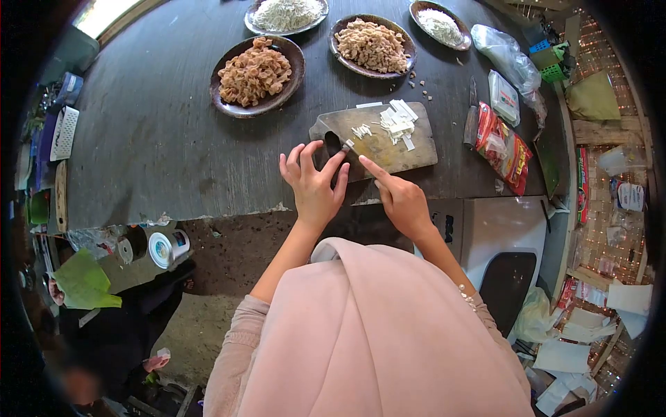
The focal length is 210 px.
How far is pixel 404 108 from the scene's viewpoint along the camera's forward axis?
359 mm

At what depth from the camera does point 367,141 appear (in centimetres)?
36.2

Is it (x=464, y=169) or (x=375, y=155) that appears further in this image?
(x=464, y=169)

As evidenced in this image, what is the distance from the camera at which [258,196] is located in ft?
1.212

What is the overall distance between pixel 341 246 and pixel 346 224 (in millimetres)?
383

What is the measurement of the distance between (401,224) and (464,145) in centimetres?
26.8

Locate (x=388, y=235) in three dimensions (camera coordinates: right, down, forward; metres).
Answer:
(0.145, 0.051, 0.581)

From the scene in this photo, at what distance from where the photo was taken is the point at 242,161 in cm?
35.6

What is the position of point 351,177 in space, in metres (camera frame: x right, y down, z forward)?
(0.027, -0.069, 0.368)

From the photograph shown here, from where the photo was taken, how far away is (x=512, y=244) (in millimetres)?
582

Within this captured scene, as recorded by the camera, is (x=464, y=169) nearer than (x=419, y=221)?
No

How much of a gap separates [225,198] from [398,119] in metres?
0.359

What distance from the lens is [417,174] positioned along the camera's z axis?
400 mm

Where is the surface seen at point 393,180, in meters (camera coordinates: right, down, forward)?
(0.091, -0.057, 0.329)

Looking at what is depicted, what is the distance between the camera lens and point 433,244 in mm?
315

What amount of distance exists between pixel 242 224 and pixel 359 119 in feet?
3.797

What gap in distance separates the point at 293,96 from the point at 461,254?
0.652 m

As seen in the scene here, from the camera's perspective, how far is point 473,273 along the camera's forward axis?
1.829 feet

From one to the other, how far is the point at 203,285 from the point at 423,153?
1627 mm

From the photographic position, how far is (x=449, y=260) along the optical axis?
32.1cm
